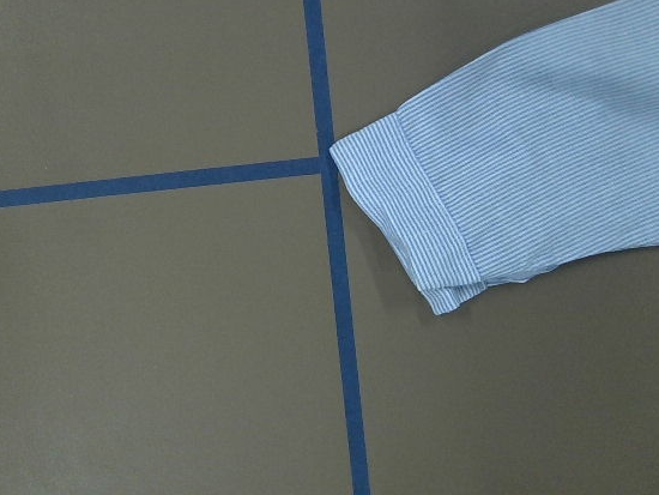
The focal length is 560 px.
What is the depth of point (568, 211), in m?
0.316
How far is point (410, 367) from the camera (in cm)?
32.5
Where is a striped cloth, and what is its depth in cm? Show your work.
Pixel: (514, 170)
Edge pixels: (490, 52), (567, 260)
Size in pixels = √((567 − 490)² + (260 − 52)²) = 222 px
Physical size ≈ 12.5 cm
Distance from the camera = focal length × physical size / size in pixels = 560 × 12.5 / 222 = 31.5 cm
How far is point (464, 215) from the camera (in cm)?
31.6
